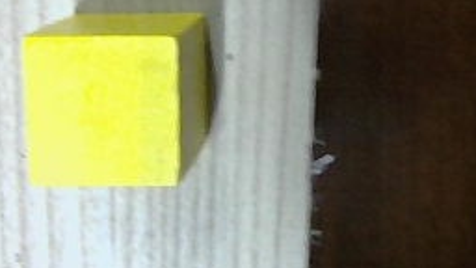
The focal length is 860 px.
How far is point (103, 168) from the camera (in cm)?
28.0
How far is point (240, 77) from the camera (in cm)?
33.7
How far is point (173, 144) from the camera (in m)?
0.280
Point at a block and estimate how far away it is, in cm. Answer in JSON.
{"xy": [116, 82], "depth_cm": 27.7}
